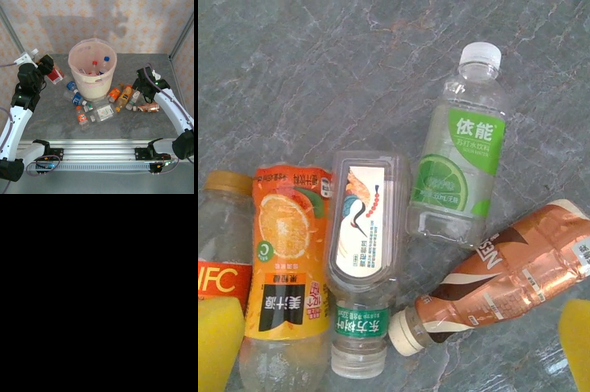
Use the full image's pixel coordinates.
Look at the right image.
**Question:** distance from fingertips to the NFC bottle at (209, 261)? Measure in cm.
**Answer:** 20 cm away.

